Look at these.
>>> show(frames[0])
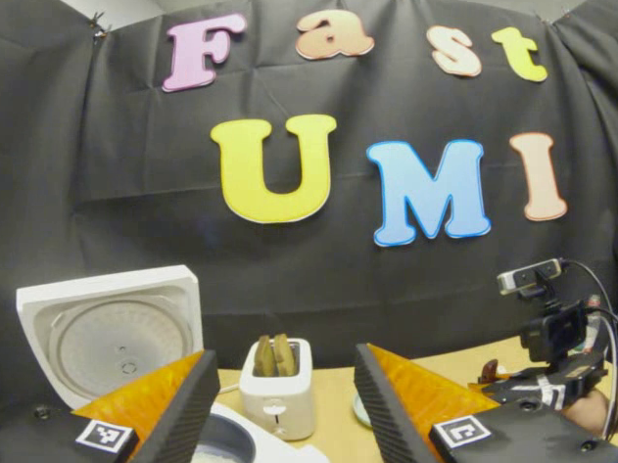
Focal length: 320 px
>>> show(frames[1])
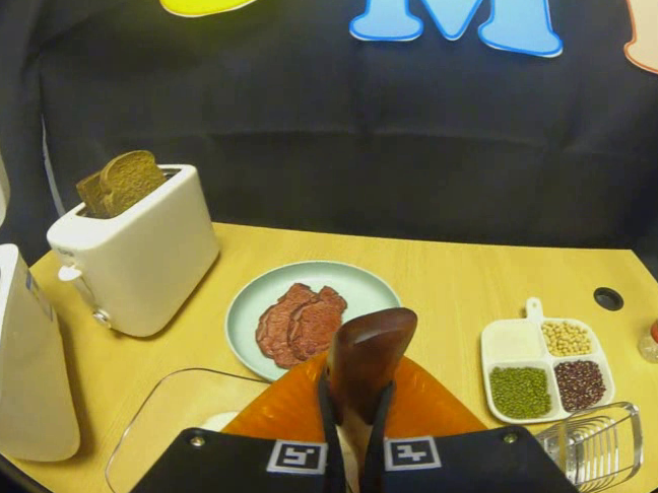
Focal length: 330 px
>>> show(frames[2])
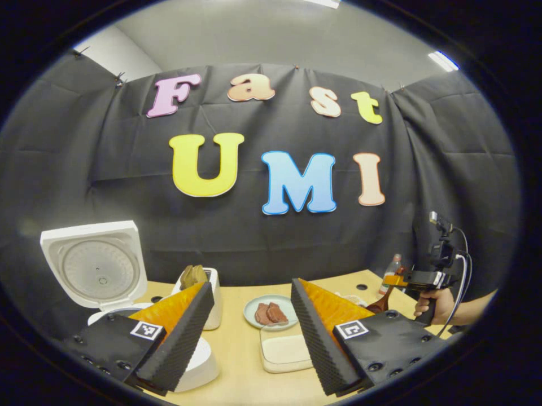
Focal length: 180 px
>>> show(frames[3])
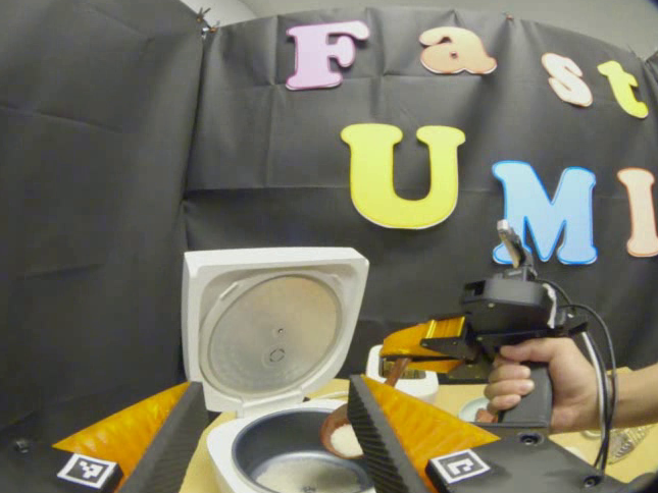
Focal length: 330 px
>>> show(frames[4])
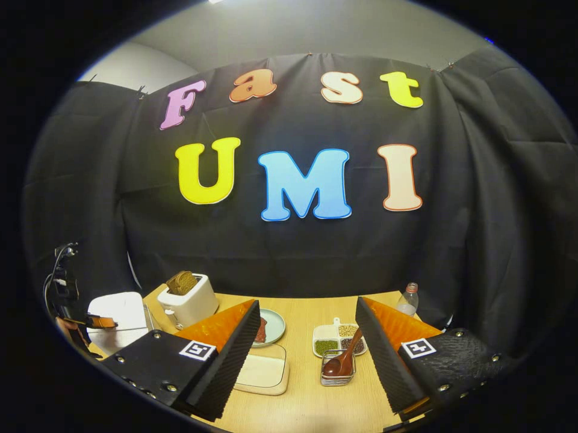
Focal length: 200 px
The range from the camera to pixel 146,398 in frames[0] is nine centimetres.
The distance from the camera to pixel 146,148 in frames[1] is fifty-seven centimetres.
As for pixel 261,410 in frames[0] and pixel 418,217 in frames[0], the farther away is pixel 418,217 in frames[0].
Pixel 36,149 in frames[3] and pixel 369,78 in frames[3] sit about ninety-seven centimetres from each other.
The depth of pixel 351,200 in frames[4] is seventy-one centimetres.
